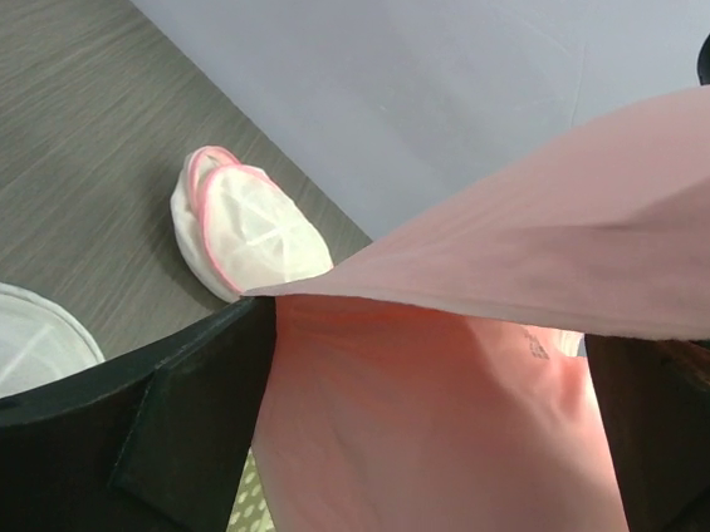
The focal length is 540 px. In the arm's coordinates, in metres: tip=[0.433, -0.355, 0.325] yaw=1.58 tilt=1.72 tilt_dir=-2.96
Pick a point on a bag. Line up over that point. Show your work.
Bag: pixel (250, 241)
Where the gripper would land: below the image
Gap right in the image: about 0.038 m
Gap up in the image: about 0.288 m
Image right, in the arm's axes = (cos(yaw), sin(yaw)) = (cos(1.58), sin(1.58)) = (-0.009, 1.000)
Image up, in the arm's axes = (-sin(yaw), cos(yaw)) = (-1.000, -0.009)
Move = gap right * image right + gap up * image up = 0.038 * (-0.009, 1.000) + 0.288 * (-1.000, -0.009) = (-0.288, 0.035) m
New position = tip + move = (0.433, -0.355) + (-0.288, 0.035) = (0.145, -0.320) m
Length of the move = sqrt((-0.288)^2 + 0.035^2) = 0.290 m
Lined up before moving (within 0.02 m)? 0.290 >= 0.02, so no
